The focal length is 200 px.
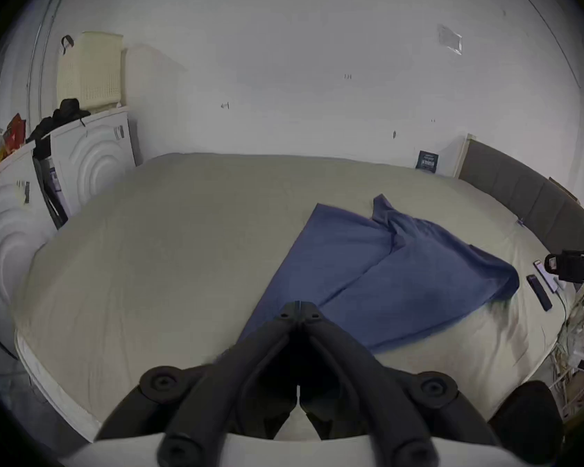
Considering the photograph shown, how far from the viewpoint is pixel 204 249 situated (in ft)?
1.242

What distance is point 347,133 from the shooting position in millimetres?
974

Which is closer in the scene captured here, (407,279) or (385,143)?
(407,279)

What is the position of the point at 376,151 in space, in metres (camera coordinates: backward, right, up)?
(-1.032, 0.501, 0.487)

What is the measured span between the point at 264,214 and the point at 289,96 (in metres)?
0.755

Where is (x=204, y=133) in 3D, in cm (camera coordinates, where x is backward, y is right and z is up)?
(-95.3, -50.2, 55.9)

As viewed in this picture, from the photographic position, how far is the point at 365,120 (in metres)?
0.925

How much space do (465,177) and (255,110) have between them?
55.29 inches

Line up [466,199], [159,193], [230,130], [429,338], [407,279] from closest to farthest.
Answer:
1. [429,338]
2. [407,279]
3. [159,193]
4. [466,199]
5. [230,130]

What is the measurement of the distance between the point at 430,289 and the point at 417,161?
1107 millimetres

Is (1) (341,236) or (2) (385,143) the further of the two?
(2) (385,143)

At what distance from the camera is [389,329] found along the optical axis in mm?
256

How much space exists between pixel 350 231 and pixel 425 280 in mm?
199

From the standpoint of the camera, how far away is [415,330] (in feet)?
0.813

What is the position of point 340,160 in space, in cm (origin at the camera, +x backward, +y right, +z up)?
(-97.2, 25.5, 38.7)

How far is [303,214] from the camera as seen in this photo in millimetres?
504

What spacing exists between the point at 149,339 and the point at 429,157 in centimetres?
154.0

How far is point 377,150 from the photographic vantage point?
1030mm

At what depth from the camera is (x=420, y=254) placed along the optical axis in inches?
14.58

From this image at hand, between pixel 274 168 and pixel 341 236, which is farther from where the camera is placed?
pixel 274 168

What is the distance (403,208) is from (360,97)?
0.705 metres

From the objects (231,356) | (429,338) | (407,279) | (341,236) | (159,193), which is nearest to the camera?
(231,356)

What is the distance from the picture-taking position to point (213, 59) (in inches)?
27.69
